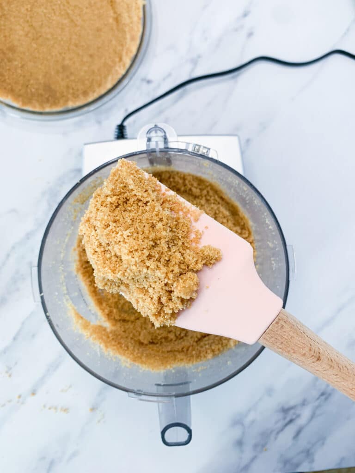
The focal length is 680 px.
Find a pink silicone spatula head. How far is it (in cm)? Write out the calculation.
Pixel: (229, 290)
Edges: (215, 220), (240, 340)
Size in the image = √((240 - 215)² + (340 - 220)²) = 123 px
Physical size ≈ 7.2 cm
Depth = focal length × physical size / size in the image = 680 × 7.2 / 123 = 39.8 cm
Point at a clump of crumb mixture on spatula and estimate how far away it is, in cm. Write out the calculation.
Pixel: (144, 242)
Edges: (110, 173), (178, 311)
Size in the image = √((178 - 110)² + (311 - 173)²) = 154 px
Physical size ≈ 8.8 cm
Depth = focal length × physical size / size in the image = 680 × 8.8 / 154 = 38.9 cm
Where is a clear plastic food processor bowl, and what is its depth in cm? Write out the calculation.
Pixel: (74, 292)
Edges: (131, 394), (190, 148)
Size in the image = √((190 - 131)² + (394 - 148)²) = 253 px
Physical size ≈ 16.6 cm
Depth = focal length × physical size / size in the image = 680 × 16.6 / 253 = 44.6 cm
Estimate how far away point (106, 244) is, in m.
0.385
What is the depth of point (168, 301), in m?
0.389
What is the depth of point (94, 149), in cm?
46.8
